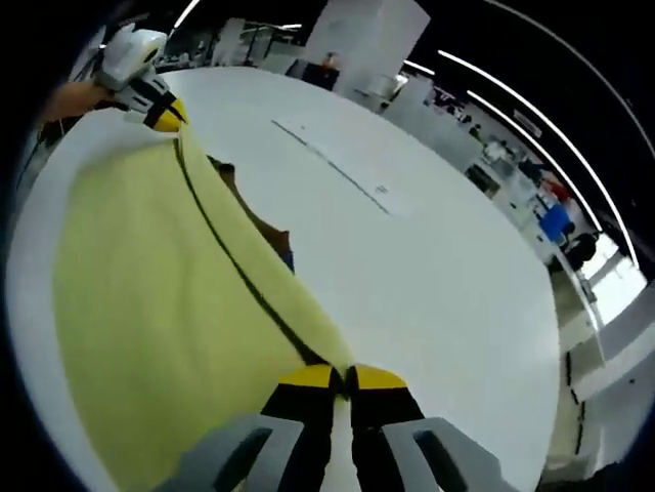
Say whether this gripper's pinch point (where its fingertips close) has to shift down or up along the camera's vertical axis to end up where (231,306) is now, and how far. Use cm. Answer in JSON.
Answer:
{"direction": "up", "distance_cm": 2.8}

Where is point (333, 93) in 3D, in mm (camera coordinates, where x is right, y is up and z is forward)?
(-21, 744, 749)

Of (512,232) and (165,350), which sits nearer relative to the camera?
(165,350)

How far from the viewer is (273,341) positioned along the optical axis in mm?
117

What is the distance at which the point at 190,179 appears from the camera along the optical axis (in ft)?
0.519

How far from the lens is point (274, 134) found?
0.287 m

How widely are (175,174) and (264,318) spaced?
17.2 cm

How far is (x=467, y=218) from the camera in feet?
1.146

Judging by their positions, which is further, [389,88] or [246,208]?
[389,88]

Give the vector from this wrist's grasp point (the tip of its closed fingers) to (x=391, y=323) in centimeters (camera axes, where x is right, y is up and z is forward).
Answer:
(3.0, 0.9, 3.1)

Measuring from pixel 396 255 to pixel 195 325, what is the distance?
0.591 feet

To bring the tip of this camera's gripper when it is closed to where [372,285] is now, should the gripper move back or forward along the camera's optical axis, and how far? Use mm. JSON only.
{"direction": "forward", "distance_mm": 47}

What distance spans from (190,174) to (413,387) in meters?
0.263

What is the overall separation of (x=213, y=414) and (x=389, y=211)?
0.256 meters

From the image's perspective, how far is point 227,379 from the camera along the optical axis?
0.303 ft

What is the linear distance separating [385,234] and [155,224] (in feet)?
0.713

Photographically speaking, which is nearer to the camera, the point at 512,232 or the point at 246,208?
the point at 246,208

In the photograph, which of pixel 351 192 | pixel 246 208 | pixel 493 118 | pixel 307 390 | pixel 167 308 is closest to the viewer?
pixel 307 390

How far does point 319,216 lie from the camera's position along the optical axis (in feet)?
0.669

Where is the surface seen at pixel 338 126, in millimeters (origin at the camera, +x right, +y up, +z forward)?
(1, 294, 405)

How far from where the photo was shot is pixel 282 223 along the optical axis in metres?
0.182

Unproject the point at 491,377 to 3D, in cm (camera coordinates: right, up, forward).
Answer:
(15.3, -11.5, 15.4)

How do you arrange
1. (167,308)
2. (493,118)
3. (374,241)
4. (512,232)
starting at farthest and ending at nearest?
(493,118), (512,232), (374,241), (167,308)

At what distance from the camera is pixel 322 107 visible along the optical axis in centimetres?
49.8

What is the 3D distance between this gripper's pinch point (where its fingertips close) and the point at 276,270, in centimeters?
7.2

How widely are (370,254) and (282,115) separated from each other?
360 millimetres

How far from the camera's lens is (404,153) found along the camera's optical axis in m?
0.446
